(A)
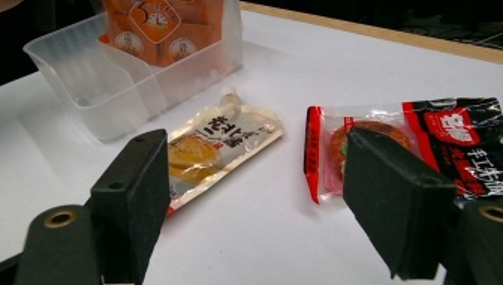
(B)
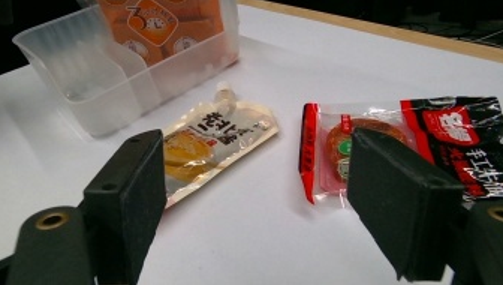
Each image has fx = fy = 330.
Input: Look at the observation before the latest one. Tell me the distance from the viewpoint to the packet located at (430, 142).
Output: 0.258 metres
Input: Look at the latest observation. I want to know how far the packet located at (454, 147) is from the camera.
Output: 0.249 metres
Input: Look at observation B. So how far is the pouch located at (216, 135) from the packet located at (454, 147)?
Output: 0.188 metres
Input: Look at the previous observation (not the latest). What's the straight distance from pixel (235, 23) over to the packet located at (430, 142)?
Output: 0.262 metres
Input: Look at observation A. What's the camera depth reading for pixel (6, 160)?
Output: 0.341 metres
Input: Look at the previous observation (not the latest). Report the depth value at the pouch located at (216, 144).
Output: 0.292 metres
